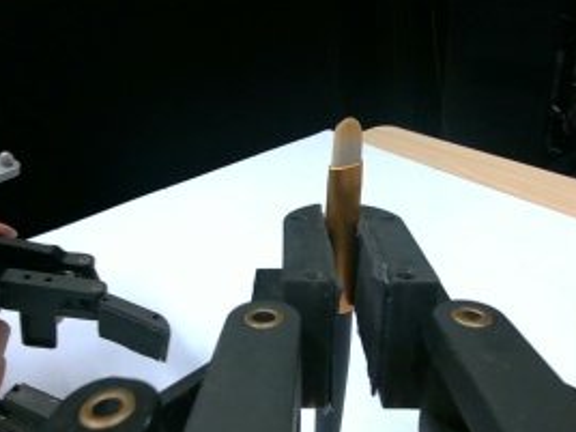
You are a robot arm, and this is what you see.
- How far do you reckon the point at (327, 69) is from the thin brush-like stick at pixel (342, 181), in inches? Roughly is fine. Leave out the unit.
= 63
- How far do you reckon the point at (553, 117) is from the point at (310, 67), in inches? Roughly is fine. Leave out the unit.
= 34
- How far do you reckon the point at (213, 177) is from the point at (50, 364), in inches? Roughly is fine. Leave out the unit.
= 12
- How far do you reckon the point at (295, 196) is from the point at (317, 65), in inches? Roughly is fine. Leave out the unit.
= 47
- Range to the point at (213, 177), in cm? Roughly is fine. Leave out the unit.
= 58
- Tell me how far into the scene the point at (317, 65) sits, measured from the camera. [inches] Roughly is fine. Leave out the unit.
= 62
